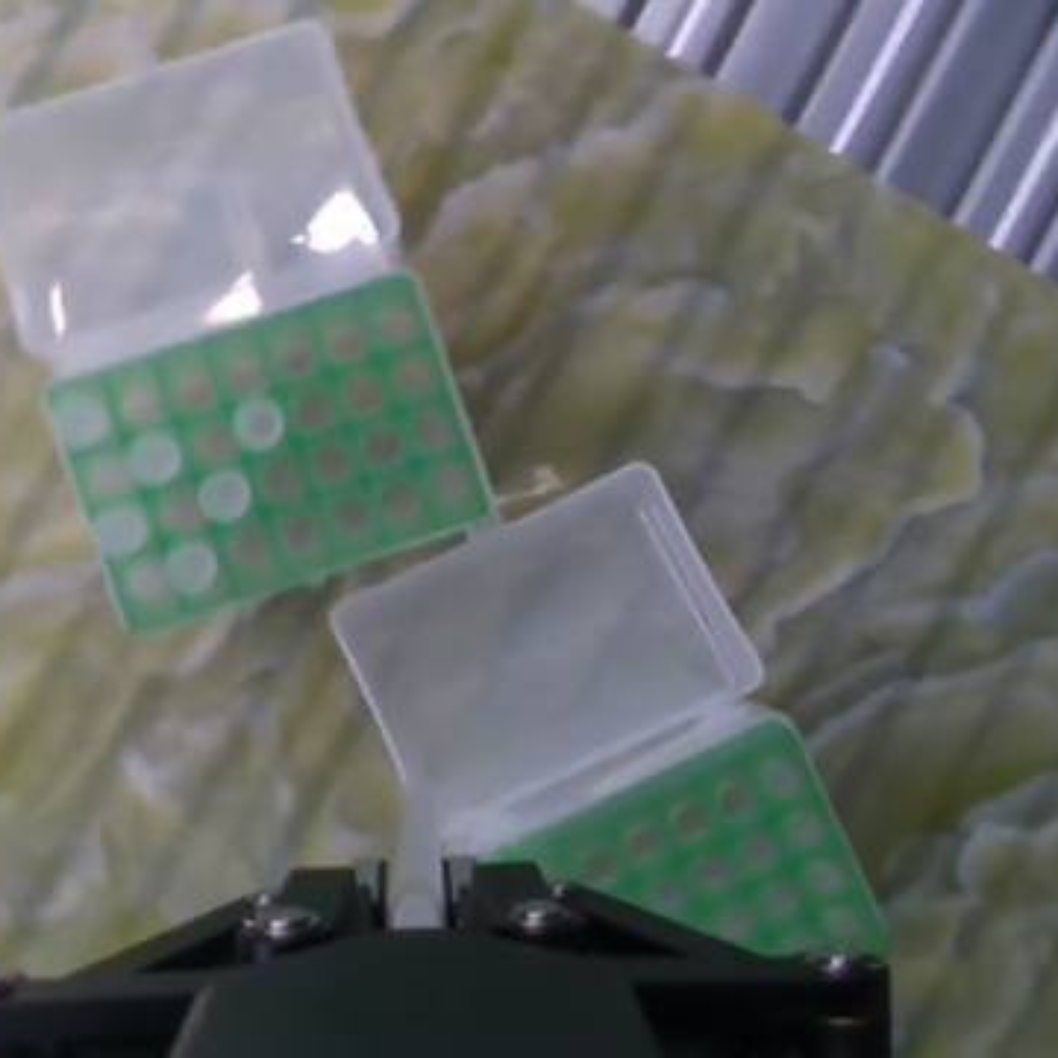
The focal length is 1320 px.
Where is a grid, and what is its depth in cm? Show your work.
Position in the image: (268, 445)
Opposite edges: (86, 514), (458, 394)
Span in the image = sqrt((458 - 86)^2 + (514 - 394)^2) = 391 px
Real span: about 12.1 cm
Depth = focal length * real span / span in the image = 1320 * 12.1 / 391 = 40.8 cm
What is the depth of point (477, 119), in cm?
55.0
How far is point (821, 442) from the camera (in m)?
0.566
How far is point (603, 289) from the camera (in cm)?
55.7
